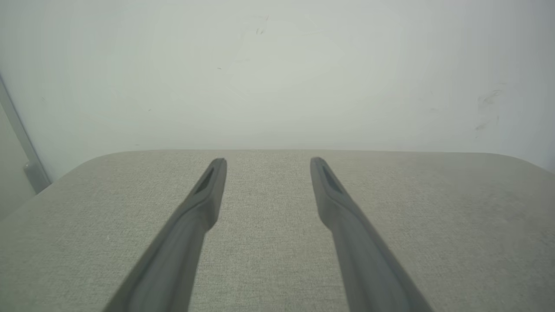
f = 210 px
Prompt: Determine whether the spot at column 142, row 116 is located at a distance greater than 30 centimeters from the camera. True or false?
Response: true

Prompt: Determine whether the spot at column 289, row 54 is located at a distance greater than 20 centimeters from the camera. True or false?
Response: true

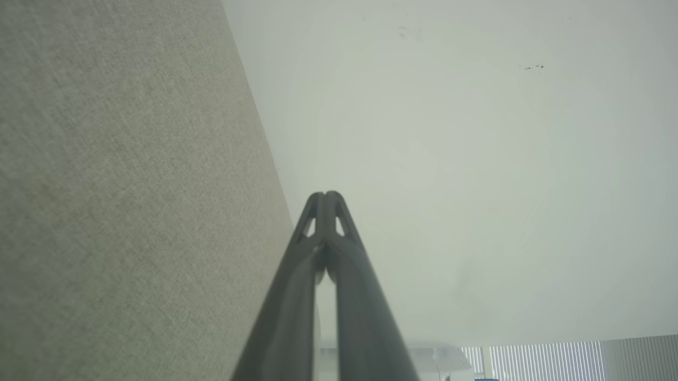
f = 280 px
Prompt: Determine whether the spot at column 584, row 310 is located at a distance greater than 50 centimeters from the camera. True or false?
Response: true

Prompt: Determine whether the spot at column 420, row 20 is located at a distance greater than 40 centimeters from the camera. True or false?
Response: true

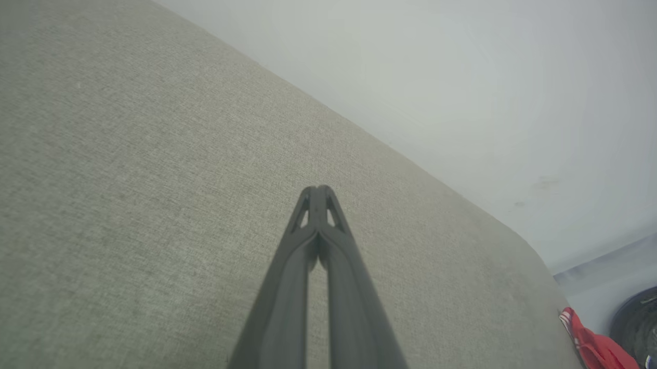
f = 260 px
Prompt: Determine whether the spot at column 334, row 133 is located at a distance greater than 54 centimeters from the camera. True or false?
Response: false

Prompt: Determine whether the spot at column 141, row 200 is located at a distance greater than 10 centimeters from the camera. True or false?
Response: true

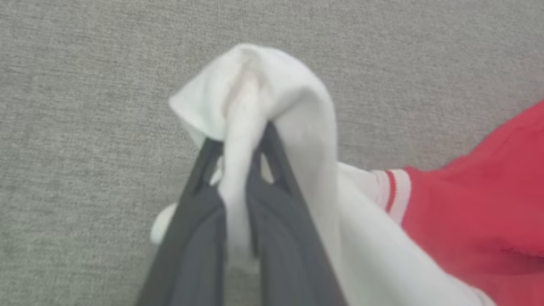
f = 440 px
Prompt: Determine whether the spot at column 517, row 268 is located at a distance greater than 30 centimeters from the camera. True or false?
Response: false

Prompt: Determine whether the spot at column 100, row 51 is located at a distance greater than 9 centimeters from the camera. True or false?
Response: true

